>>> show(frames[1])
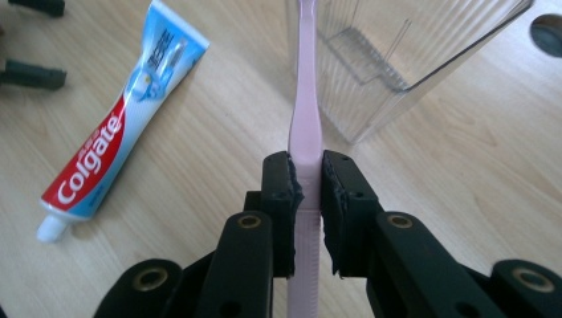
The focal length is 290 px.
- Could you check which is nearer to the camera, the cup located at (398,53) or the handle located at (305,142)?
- Pretty sure it's the handle.
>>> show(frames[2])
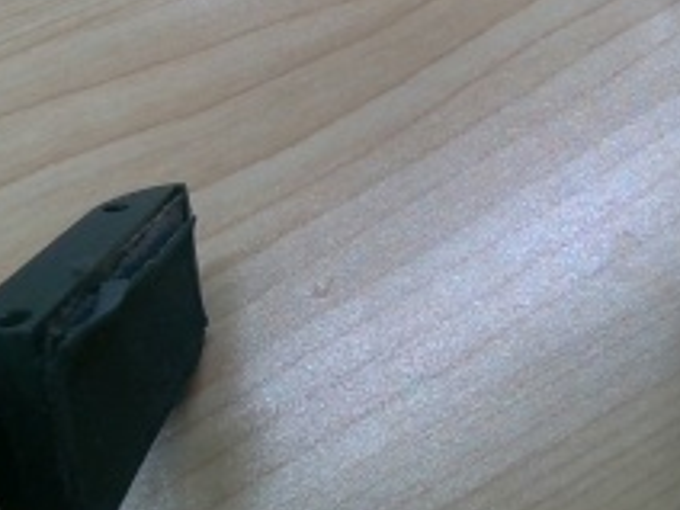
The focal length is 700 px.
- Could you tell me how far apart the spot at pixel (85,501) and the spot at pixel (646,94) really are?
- Close to 4.1 inches.
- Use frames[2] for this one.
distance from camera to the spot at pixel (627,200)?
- The camera is 4.3 inches from the spot at pixel (627,200).
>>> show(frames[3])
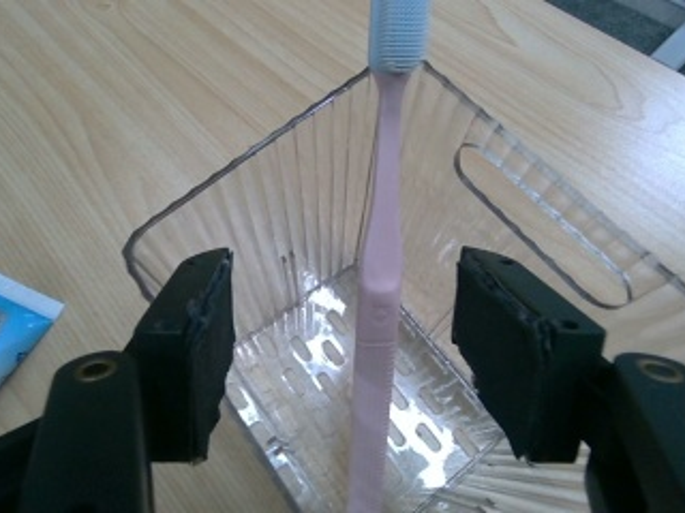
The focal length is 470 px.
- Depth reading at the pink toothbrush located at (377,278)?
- Looks like 5.2 inches.
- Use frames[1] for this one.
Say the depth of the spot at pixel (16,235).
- 9.3 inches.
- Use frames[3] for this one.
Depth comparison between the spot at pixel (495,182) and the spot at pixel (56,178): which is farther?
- It would be the spot at pixel (56,178).
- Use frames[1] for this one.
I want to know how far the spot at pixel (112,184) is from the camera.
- The camera is 9.6 inches from the spot at pixel (112,184).
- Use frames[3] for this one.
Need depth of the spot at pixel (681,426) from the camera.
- The depth is 2.3 inches.
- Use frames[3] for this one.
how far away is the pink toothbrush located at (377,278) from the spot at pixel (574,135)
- They're about 7.4 inches apart.
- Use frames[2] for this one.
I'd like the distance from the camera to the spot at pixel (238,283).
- Approximately 4.4 inches.
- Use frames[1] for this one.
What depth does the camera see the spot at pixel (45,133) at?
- Estimated at 10.2 inches.
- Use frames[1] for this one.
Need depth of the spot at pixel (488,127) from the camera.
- 9.9 inches or so.
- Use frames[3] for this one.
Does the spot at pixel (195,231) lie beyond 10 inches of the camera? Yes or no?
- no
